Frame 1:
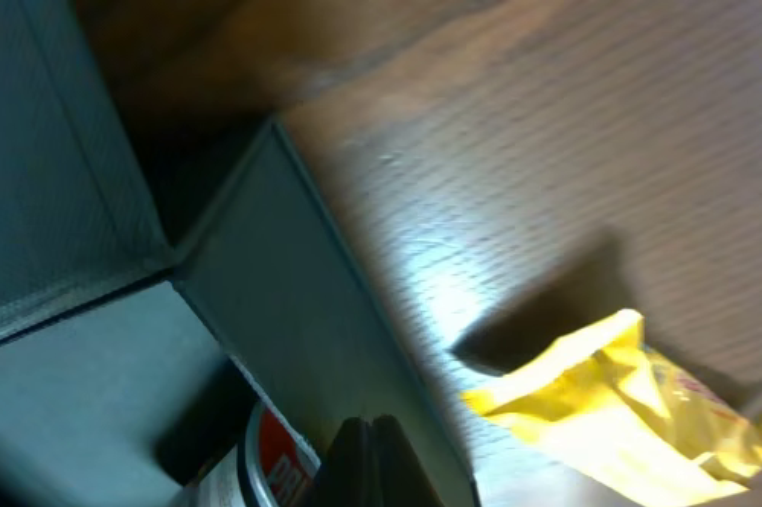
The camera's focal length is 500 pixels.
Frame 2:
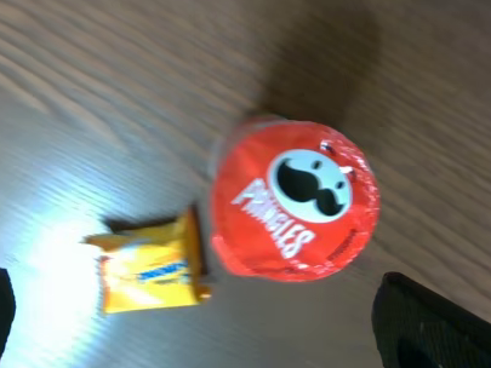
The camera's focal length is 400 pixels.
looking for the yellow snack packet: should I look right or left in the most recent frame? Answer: Left
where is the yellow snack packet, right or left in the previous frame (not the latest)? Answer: Right
